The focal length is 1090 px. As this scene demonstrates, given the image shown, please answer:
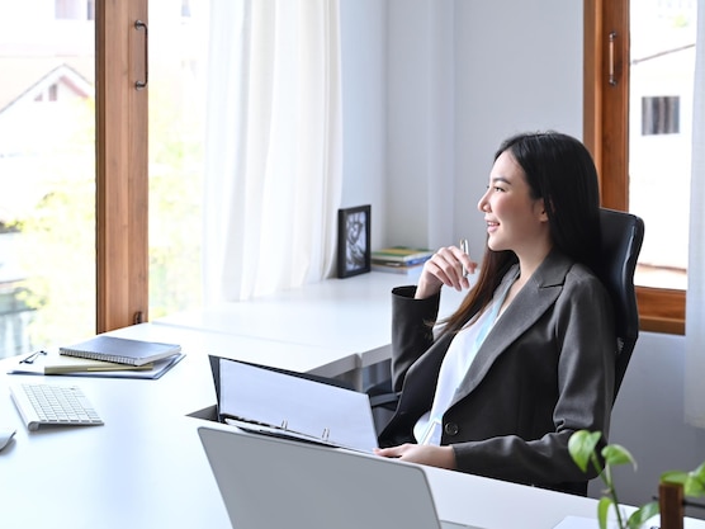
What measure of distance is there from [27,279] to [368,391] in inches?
37.2

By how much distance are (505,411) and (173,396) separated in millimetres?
701

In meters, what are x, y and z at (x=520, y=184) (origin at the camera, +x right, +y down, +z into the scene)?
(0.34, -0.16, 2.19)

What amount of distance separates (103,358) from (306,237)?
1097 millimetres

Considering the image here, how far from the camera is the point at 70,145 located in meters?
2.89

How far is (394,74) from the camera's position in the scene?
3881 millimetres

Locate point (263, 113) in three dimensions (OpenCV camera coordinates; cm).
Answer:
(-26, -44, 321)

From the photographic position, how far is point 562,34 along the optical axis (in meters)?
3.61

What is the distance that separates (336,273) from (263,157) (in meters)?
0.62

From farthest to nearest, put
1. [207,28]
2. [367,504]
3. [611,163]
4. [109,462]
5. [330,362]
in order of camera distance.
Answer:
[611,163] > [207,28] > [330,362] > [109,462] > [367,504]

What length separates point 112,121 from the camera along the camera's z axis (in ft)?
9.57

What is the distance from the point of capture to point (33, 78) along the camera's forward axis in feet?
9.11

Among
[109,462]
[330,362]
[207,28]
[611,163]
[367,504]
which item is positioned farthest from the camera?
[611,163]

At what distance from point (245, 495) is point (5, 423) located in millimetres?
983

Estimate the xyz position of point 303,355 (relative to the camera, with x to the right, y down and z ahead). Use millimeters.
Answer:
(-117, 219, 2605)

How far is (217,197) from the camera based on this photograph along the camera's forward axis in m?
3.13

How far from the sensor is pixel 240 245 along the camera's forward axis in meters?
3.18

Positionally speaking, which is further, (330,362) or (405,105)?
(405,105)

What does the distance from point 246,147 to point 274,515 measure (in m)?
2.01

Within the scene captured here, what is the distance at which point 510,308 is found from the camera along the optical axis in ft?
7.12

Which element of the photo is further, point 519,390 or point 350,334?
point 350,334

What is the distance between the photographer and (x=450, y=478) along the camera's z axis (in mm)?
1725
